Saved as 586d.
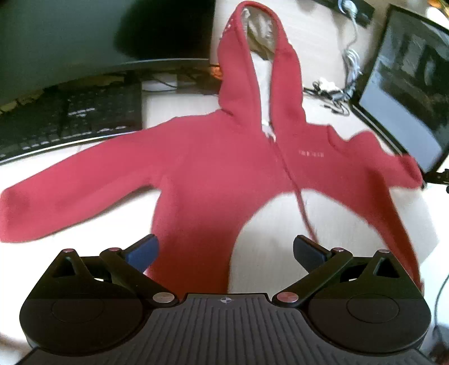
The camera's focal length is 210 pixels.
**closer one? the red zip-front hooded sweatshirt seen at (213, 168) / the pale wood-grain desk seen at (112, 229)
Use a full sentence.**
Of the red zip-front hooded sweatshirt seen at (213, 168) and the pale wood-grain desk seen at (112, 229), the shallower in depth is the pale wood-grain desk.

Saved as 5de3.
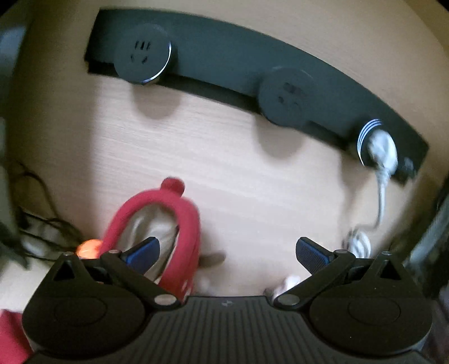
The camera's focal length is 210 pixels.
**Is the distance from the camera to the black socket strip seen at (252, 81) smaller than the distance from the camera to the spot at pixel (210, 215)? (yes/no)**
Yes.

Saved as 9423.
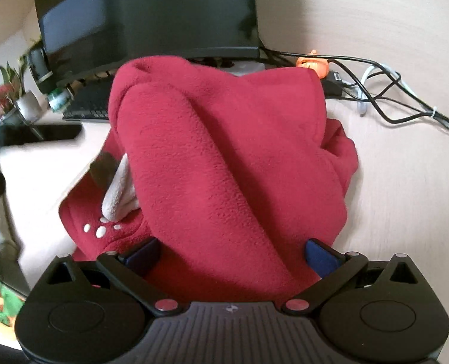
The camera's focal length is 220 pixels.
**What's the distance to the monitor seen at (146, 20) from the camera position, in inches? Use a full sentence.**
Along the camera's viewing axis, the monitor seen at (146, 20) is 11.1 inches out.

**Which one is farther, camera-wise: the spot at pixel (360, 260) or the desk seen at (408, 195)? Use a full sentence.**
Of the spot at pixel (360, 260) and the desk seen at (408, 195), the camera is farther from the desk seen at (408, 195).

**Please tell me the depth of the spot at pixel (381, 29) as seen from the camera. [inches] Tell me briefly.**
The spot at pixel (381, 29) sits 8.8 inches from the camera.

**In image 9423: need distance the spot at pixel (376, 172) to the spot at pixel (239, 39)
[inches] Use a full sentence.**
Going straight from the spot at pixel (376, 172) to the spot at pixel (239, 39) covers 9.4 inches.

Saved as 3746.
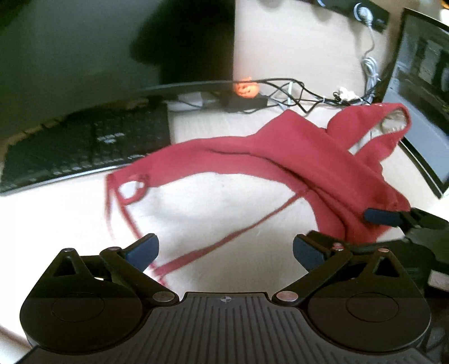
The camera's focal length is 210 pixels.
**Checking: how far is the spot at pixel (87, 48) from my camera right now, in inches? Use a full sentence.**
The image puts the spot at pixel (87, 48) at a depth of 9.6 inches.

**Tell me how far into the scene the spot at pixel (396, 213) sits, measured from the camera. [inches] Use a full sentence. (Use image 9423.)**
The z-distance from the camera to the spot at pixel (396, 213) is 7.3 inches.

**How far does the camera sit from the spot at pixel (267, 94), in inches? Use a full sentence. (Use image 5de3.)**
The spot at pixel (267, 94) is at a depth of 7.2 inches.

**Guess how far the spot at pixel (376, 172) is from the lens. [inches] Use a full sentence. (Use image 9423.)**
Judging by eye, the spot at pixel (376, 172) is 8.7 inches from the camera.

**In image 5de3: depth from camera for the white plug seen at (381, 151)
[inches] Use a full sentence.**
Along the camera's viewing axis, the white plug seen at (381, 151) is 7.2 inches out.

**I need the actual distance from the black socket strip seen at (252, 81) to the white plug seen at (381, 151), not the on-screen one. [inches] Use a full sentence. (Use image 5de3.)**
The distance of the black socket strip seen at (252, 81) from the white plug seen at (381, 151) is about 6.1 inches.

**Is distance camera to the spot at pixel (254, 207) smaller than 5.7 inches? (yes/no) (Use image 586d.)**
No.

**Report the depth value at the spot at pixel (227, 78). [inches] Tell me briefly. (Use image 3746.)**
The spot at pixel (227, 78) sits 13.9 inches from the camera.

